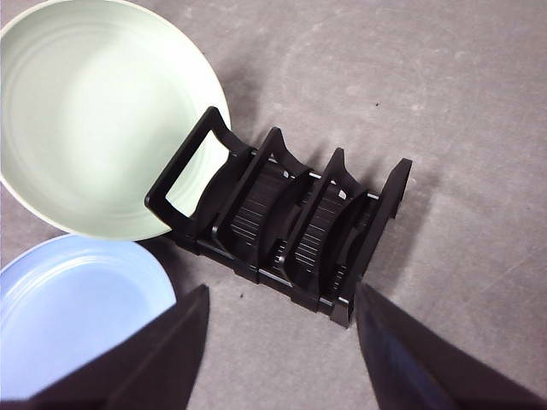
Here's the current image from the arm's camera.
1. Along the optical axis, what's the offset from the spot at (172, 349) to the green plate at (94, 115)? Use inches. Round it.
roughly 9in
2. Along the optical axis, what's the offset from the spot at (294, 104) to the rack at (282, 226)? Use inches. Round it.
roughly -3in
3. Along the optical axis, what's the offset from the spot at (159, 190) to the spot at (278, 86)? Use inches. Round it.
roughly 5in
